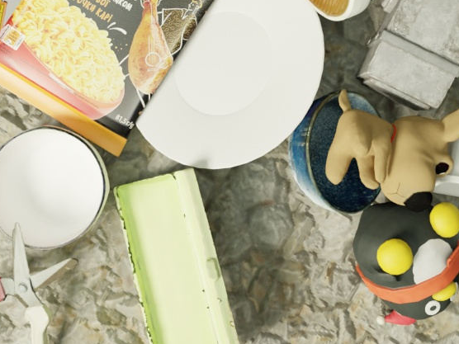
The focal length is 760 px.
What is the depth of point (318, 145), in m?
0.69
